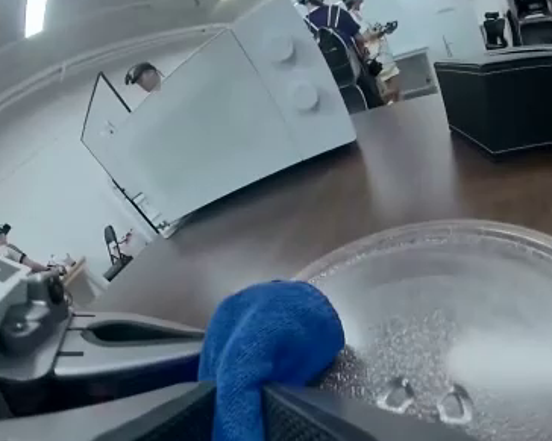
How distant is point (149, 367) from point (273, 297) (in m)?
0.078

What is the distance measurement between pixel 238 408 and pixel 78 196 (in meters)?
3.417

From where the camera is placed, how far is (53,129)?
2.193 meters

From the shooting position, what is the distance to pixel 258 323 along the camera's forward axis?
0.102 metres

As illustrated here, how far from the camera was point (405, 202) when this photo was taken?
0.705ft

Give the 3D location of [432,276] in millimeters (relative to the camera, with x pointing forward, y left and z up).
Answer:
(130, -99, -31)

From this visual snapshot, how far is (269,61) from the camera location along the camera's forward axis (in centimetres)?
32.2

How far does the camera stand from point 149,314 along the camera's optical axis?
0.257 m

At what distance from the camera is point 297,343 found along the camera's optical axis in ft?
0.338

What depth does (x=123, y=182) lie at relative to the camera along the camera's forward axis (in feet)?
7.264

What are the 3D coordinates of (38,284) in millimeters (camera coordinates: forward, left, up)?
(88, 139, -31)

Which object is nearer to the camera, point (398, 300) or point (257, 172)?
point (398, 300)

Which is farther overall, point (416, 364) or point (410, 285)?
point (410, 285)

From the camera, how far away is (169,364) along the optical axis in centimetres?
10.0

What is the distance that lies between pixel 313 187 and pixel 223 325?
264 mm

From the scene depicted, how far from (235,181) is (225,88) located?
167mm

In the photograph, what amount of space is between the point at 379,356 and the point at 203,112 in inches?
16.38

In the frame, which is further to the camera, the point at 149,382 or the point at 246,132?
the point at 246,132

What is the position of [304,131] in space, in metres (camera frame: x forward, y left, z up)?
(0.376, -0.047, 0.146)

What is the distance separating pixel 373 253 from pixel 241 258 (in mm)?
152

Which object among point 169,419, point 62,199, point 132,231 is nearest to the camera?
point 169,419

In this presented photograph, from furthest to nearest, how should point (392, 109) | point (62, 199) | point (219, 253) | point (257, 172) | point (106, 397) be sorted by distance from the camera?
point (62, 199)
point (392, 109)
point (257, 172)
point (219, 253)
point (106, 397)

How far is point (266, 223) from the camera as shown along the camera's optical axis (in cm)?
31.1
